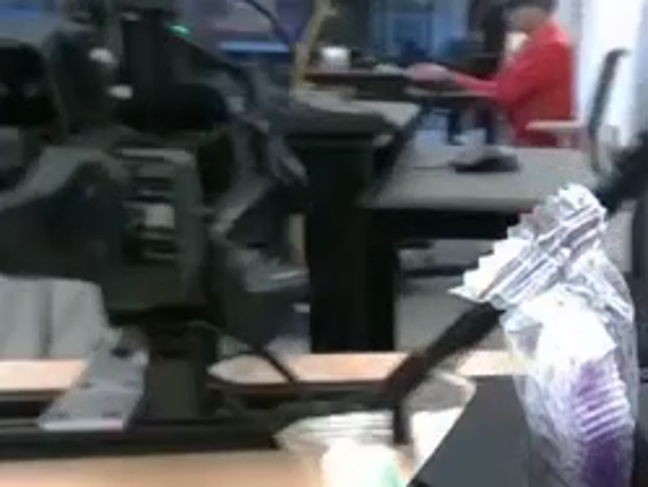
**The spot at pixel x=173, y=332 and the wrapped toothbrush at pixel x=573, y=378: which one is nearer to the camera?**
The wrapped toothbrush at pixel x=573, y=378.

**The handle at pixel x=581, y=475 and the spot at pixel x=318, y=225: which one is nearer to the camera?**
The handle at pixel x=581, y=475.

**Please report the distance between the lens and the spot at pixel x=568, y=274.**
Around 11.7 centimetres.

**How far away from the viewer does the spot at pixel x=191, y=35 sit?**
Around 49.7 centimetres.

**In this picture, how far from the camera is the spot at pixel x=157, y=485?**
Around 55.5 centimetres.

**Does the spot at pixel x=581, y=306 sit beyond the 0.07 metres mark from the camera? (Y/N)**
Y.

